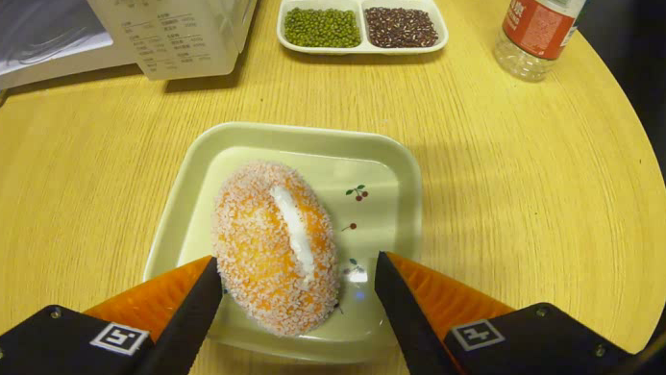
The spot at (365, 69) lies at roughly 24.2 cm from the camera.
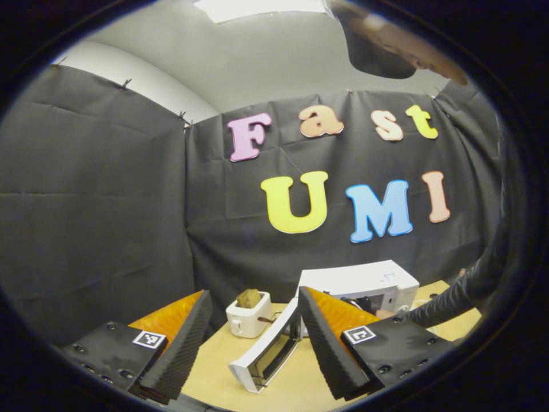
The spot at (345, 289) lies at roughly 53.0 cm from the camera.
